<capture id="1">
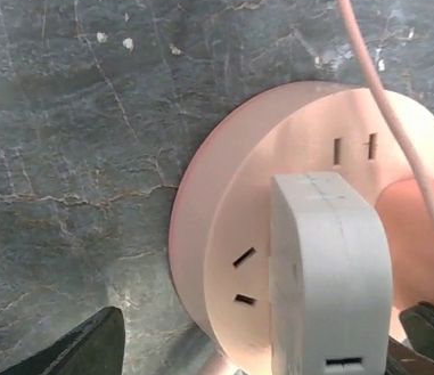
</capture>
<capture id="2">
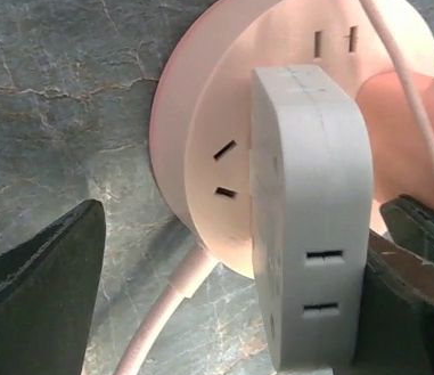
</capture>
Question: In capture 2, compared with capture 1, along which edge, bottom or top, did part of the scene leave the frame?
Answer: Top.

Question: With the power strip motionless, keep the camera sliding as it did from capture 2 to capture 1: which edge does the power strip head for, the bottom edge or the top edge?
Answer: The bottom edge.

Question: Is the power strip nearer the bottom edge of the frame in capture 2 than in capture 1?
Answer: No.

